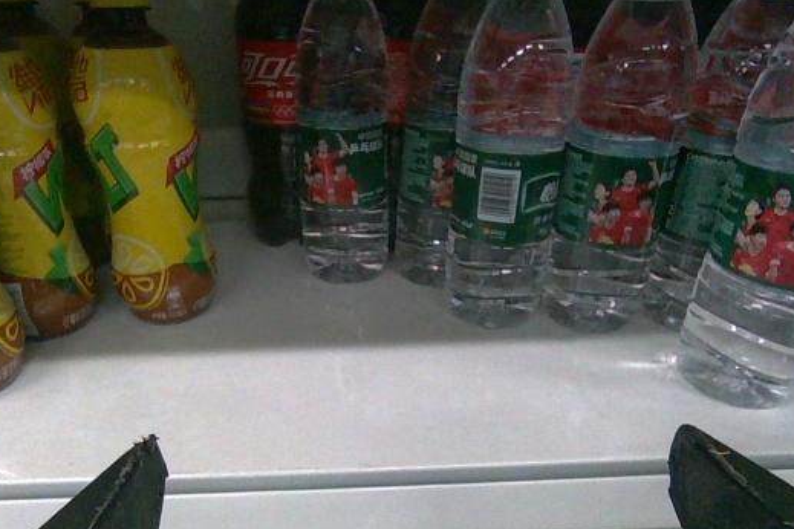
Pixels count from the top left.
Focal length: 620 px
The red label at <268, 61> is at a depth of 17.2 inches.
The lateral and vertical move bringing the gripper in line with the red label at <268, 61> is 2.8 inches to the left and 0.4 inches up.
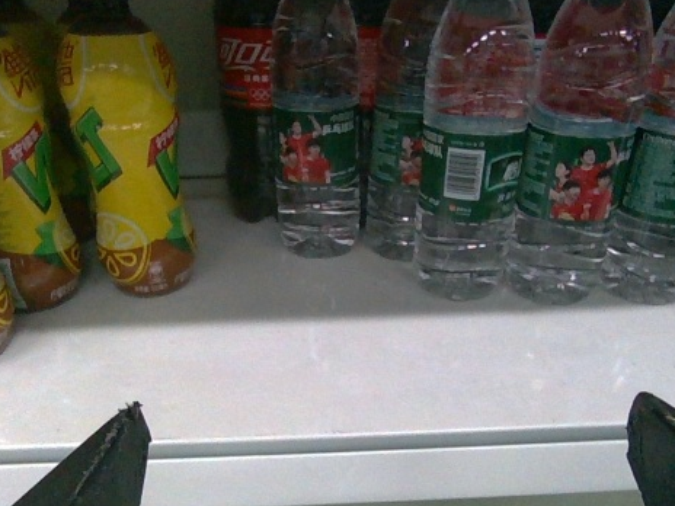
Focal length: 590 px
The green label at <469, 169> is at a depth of 14.0 inches.
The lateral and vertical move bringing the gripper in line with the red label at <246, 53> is 2.8 inches to the left and 0.3 inches up.
